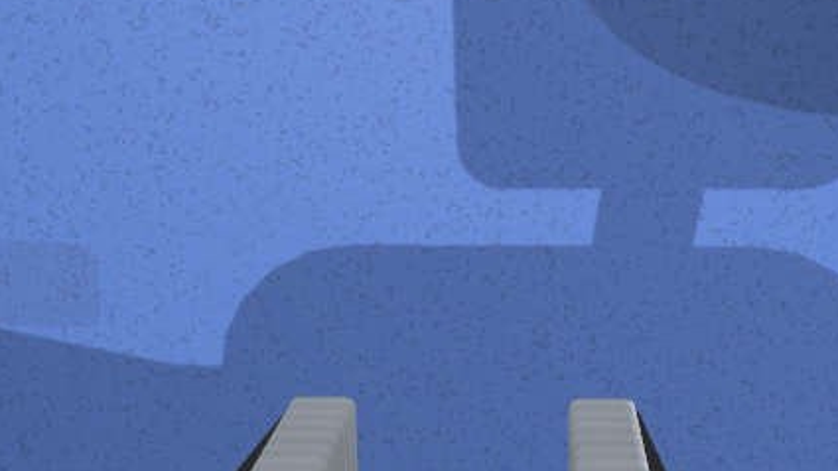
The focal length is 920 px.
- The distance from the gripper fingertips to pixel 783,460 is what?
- 7.7 centimeters
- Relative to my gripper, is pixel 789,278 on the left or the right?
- Right
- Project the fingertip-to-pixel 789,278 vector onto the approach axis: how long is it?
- 4.6 centimeters
